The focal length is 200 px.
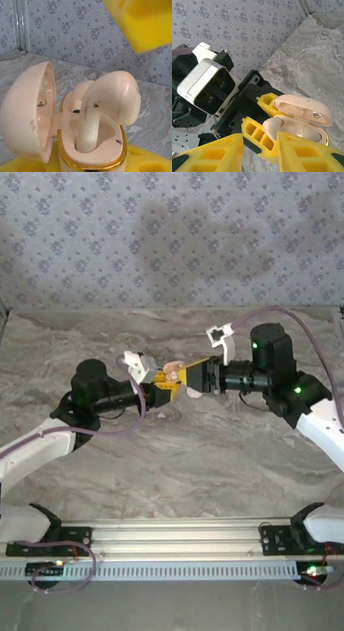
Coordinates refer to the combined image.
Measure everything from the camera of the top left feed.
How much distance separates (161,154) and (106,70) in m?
0.39

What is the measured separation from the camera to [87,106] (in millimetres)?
67

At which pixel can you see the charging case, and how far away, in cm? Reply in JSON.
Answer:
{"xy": [74, 150], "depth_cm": 6.6}

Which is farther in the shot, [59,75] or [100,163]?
[59,75]

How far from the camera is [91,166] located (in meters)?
0.06

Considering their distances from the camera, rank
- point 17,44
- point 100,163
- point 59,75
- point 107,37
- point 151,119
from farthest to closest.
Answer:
point 17,44 → point 107,37 → point 59,75 → point 151,119 → point 100,163

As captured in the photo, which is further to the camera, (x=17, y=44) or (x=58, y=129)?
(x=17, y=44)

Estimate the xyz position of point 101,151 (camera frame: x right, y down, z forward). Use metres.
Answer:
(0.005, 0.021, 0.066)

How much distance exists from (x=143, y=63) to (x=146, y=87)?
0.320 ft

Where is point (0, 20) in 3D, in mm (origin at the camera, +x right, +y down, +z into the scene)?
(-299, -230, 694)

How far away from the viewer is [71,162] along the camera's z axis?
0.208 ft

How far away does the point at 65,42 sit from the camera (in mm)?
760

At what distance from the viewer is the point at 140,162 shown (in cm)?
7.5

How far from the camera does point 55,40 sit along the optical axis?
772 millimetres

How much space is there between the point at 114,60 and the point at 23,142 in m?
0.68

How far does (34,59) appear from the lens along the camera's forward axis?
2.361 ft

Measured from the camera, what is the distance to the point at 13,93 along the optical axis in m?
0.07
